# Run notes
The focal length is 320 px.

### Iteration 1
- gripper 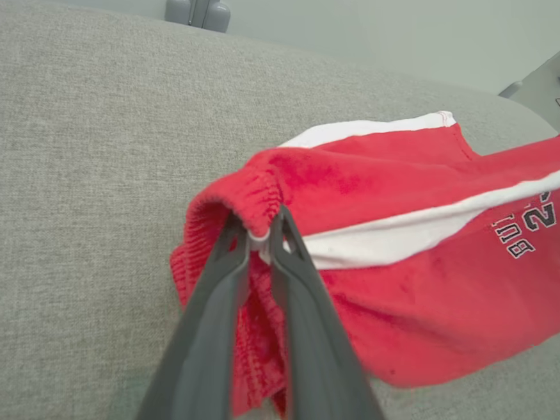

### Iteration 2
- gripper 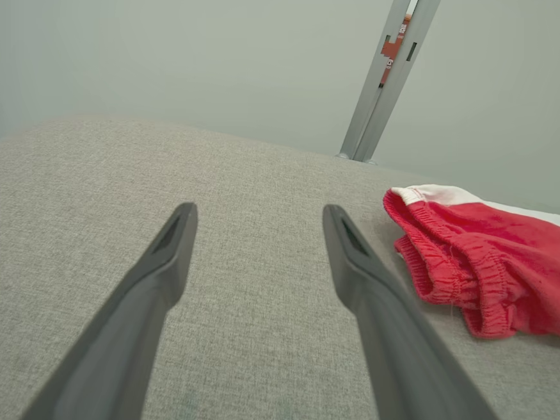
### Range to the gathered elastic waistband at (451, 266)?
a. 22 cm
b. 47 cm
a.

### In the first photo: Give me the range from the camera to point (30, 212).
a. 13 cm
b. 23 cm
a.

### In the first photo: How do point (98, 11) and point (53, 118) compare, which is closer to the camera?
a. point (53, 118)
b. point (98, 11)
a.

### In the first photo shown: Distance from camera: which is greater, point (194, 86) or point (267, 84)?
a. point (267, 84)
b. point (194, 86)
a.

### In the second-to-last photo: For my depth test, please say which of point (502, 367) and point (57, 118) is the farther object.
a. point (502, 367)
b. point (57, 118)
a.

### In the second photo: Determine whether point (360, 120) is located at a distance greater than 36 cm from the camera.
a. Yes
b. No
a.

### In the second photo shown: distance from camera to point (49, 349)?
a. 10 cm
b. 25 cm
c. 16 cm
c.

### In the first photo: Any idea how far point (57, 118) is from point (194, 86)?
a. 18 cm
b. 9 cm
b.

